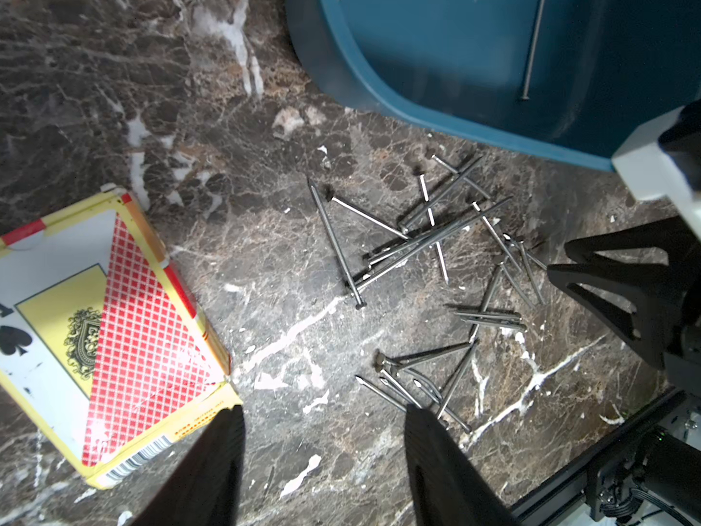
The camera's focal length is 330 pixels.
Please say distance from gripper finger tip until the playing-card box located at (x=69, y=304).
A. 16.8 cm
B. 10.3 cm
B.
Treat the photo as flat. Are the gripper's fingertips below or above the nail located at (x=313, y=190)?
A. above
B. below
B.
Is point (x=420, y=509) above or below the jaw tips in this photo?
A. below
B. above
A.
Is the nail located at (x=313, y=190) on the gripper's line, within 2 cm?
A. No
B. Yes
A.
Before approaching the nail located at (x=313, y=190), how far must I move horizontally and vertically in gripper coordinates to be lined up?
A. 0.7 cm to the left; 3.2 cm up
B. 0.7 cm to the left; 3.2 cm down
A.
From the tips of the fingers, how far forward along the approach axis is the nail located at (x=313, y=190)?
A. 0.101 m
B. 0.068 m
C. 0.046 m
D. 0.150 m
A.
